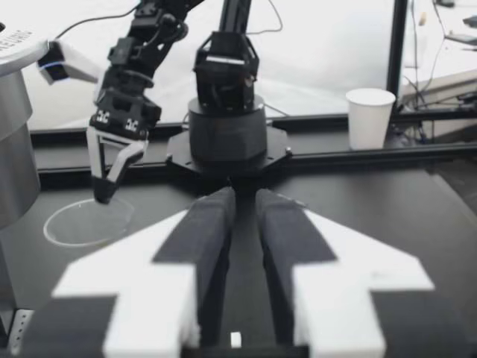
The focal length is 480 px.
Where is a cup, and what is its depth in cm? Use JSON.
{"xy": [370, 123], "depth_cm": 73.5}
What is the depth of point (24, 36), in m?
0.24
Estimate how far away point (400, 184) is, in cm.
66.6
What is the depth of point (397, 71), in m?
0.84
